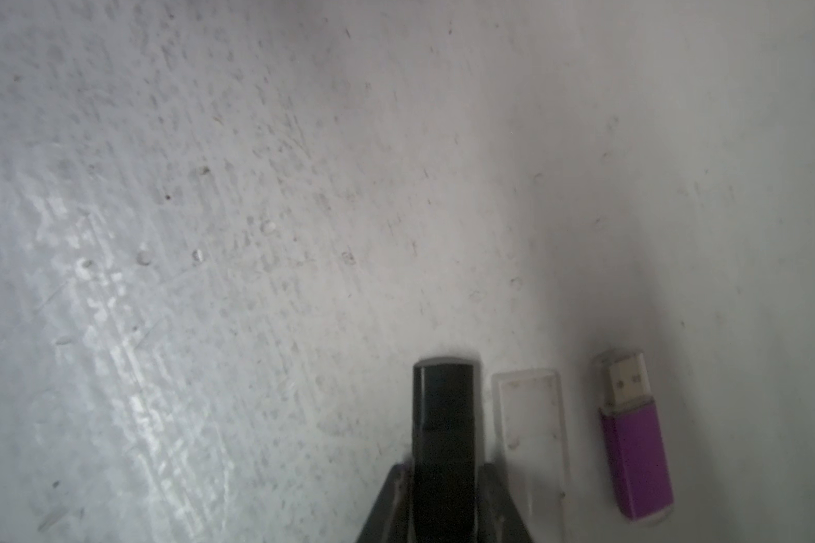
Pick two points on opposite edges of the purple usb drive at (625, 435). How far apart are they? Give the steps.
True size ≈ 1.8 cm
Endpoints: (603, 440), (660, 429)
Size in pixels = √((660 − 603)² + (440 − 429)²) = 58 px
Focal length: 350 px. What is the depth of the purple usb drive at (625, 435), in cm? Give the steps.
Depth = focal length × true size ÷ size in pixels = 350 × 1.8 ÷ 58 = 10.9 cm
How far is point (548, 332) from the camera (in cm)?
11.0
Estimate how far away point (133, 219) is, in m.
0.086
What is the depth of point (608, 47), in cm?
11.9
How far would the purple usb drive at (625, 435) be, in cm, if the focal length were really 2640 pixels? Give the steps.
Depth = focal length × true size ÷ size in pixels = 2640 × 1.8 ÷ 58 = 81.9 cm
